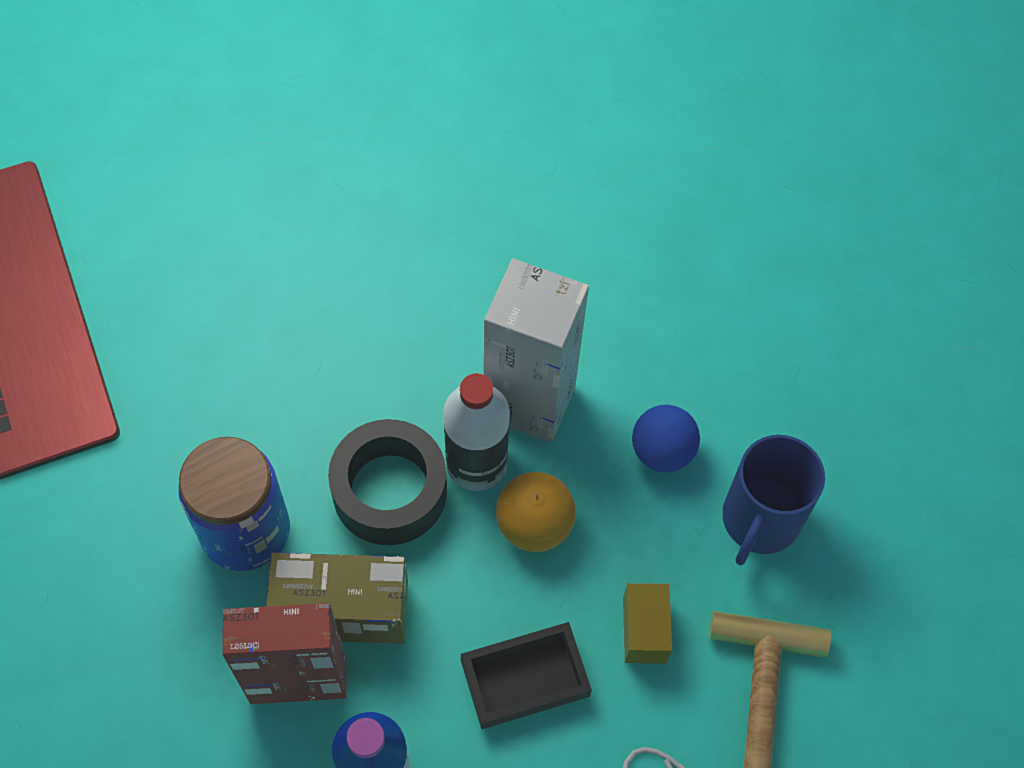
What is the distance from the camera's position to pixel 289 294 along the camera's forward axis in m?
1.591

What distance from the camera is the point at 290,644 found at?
1.255 meters

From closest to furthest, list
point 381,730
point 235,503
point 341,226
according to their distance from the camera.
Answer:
1. point 381,730
2. point 235,503
3. point 341,226

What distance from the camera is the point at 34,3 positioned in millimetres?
1748

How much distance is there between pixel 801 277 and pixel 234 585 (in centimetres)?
66.9

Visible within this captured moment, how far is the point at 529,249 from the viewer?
1621 millimetres

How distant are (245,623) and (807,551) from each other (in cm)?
55.6

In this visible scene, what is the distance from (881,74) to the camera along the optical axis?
1.729 m

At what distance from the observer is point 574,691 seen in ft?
4.562

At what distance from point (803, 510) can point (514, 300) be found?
325 mm

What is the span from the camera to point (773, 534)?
1428mm

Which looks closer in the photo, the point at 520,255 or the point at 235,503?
the point at 235,503

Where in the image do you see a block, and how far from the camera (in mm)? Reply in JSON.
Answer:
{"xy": [647, 623], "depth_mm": 1399}

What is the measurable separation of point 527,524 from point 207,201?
1.715 feet

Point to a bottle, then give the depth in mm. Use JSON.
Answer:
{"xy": [476, 433], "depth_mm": 1386}

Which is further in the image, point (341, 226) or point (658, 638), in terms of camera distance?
point (341, 226)

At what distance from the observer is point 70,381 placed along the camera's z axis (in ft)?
5.019

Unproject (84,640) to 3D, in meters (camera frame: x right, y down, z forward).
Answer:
(-0.402, 0.241, 1.428)

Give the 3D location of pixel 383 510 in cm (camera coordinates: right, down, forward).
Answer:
(-12.2, 12.0, 143.9)
